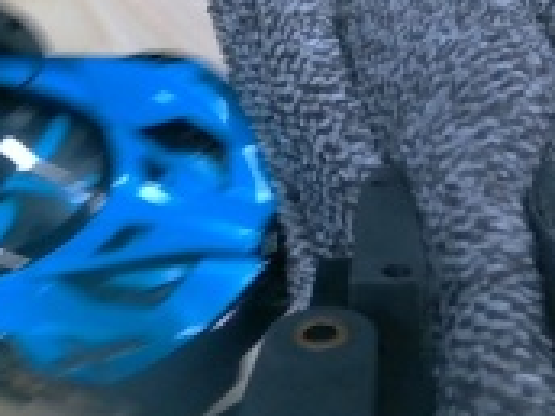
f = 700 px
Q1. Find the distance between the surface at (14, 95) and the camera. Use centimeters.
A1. Roughly 14.6 cm from the viewpoint.

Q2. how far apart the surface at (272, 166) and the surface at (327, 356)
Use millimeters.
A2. Somewhere around 51 mm.

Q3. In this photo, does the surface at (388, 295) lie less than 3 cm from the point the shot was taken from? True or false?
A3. false

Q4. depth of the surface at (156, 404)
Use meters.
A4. I'd estimate 0.120 m.

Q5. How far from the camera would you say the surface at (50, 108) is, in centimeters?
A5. Depth: 14.3 cm.

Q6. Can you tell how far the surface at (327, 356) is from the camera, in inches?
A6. Around 2.6 in.

